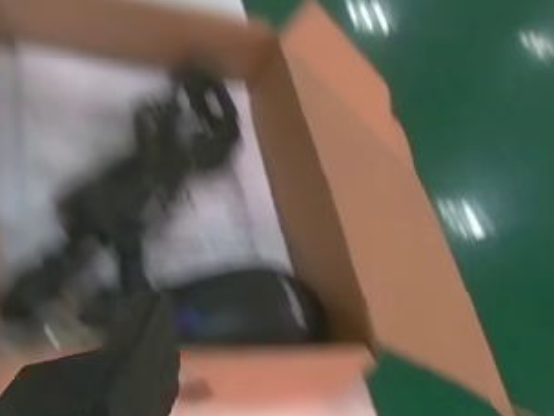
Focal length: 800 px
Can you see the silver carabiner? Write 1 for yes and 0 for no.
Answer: 0
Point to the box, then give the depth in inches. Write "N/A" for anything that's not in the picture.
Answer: <334, 170>, 19 inches
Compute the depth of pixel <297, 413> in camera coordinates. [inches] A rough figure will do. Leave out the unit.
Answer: 16
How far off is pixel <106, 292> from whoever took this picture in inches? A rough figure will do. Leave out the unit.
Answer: 16
